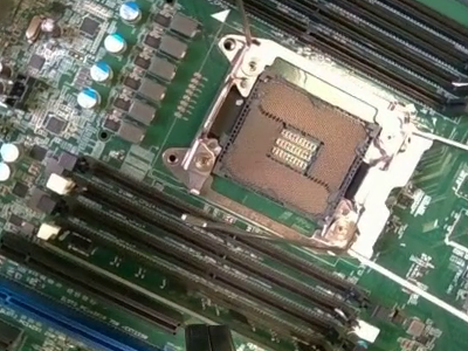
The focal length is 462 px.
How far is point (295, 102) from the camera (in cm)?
20.6
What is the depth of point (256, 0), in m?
0.199
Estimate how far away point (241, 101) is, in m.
0.207
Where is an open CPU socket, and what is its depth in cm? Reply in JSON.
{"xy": [294, 140], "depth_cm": 20.9}
